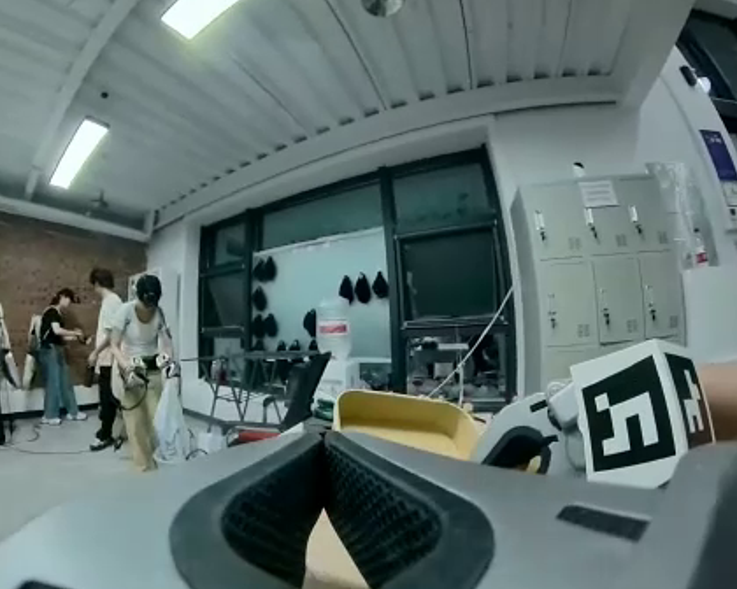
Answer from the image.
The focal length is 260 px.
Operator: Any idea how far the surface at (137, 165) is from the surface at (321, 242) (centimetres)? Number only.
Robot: 270
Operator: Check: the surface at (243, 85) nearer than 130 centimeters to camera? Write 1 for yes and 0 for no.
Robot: 0
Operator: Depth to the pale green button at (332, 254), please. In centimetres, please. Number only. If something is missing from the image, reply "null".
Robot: null
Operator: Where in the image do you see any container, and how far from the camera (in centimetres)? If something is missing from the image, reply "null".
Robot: (407, 418), 29 centimeters
